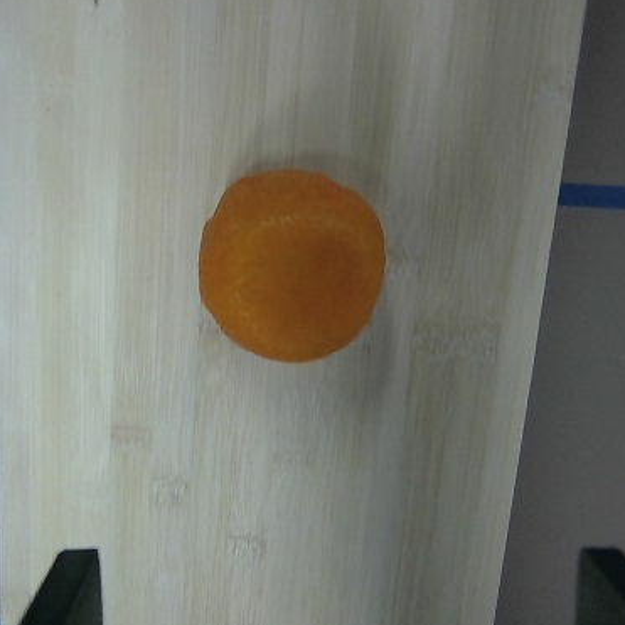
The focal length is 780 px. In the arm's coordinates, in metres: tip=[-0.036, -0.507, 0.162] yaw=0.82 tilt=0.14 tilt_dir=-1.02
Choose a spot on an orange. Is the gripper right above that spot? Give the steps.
Orange: pixel (292, 243)
Where the gripper would land: (316, 333)
Error right in the image ≈ -0.008 m
Error up in the image ≈ 0.048 m
Image right, in the arm's axes = (cos(yaw), sin(yaw)) = (cos(0.82), sin(0.82)) = (0.682, 0.731)
Image up, in the arm's axes = (-sin(yaw), cos(yaw)) = (-0.731, 0.682)
Move = error right * image right + error up * image up = -0.008 * (0.682, 0.731) + 0.048 * (-0.731, 0.682) = (-0.041, 0.027) m
New position = tip + move = (-0.036, -0.507) + (-0.041, 0.027) = (-0.077, -0.480) m
Distance to move = sqrt((-0.041)^2 + 0.027^2) = 0.049 m
Lined up (within 0.02 m)? 0.049 >= 0.02, so no
